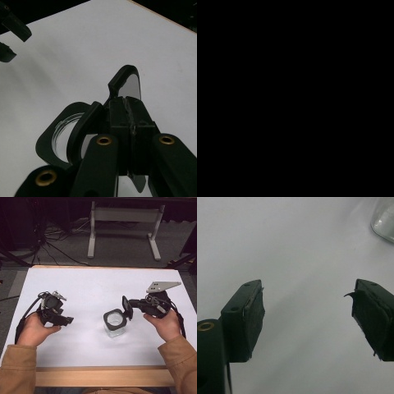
<question>how far is it the spot at pixel [43, 85] to the spot at pixel [176, 111]
Measure in centimetres. Reply in plain English.</question>
<answer>In the real scene, the spot at pixel [43, 85] and the spot at pixel [176, 111] are separated by 24.0 centimeters, point to point.</answer>
<question>how far is it the spot at pixel [24, 112] to the spot at pixel [43, 98]
Measure in centimetres. Reply in plain English.</question>
<answer>In the real scene, the spot at pixel [24, 112] and the spot at pixel [43, 98] are separated by 4.0 centimeters, point to point.</answer>
<question>how far is it the spot at pixel [114, 32] to the spot at pixel [19, 144]
Measure in centimetres. Reply in plain English.</question>
<answer>In the real scene, the spot at pixel [114, 32] and the spot at pixel [19, 144] are separated by 31.8 centimeters, point to point.</answer>
<question>What depth does the camera see the spot at pixel [159, 162] at (centimetres)? Reply in plain English.</question>
<answer>The range from the camera to the spot at pixel [159, 162] is 6.3 centimeters.</answer>
<question>Depth estimate for the spot at pixel [43, 98], please. Measure in centimetres. Reply in plain English.</question>
<answer>The camera sees the spot at pixel [43, 98] at a depth of 32.2 centimeters.</answer>
<question>which one is more distant the spot at pixel [24, 112] or the spot at pixel [114, 32]
Reply in plain English.</question>
<answer>Between the spot at pixel [24, 112] and the spot at pixel [114, 32], the greater distance from the camera belongs to the spot at pixel [114, 32].</answer>
